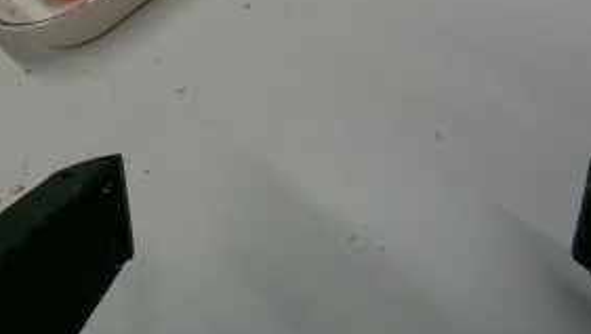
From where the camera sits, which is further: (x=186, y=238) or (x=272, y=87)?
(x=272, y=87)

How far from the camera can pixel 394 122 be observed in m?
0.132

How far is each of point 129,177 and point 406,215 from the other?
8.4 cm

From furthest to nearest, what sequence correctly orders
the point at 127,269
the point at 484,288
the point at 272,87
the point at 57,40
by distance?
the point at 57,40, the point at 272,87, the point at 127,269, the point at 484,288

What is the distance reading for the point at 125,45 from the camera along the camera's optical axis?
174mm

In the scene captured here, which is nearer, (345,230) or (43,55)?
(345,230)

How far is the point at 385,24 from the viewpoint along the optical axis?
153 millimetres

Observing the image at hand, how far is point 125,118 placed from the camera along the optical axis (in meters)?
0.155

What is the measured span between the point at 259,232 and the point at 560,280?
0.073m

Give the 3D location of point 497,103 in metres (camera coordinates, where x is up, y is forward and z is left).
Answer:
(0.018, 0.129, -0.058)

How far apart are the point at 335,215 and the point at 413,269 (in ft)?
0.079

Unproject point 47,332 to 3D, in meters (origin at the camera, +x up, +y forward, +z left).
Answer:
(-0.023, 0.066, 0.035)

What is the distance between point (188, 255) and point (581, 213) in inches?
3.64

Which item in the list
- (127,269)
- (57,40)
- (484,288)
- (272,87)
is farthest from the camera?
(57,40)

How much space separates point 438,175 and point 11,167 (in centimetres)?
13.7

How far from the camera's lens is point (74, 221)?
0.073 m

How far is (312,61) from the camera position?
0.151 m

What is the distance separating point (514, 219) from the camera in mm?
111

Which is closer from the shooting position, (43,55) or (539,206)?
(539,206)

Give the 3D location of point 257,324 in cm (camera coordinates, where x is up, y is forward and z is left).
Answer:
(-3.7, 11.2, 0.9)

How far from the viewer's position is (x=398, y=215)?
0.118 meters

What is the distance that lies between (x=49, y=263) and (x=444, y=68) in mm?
117

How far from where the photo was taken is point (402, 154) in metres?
0.127
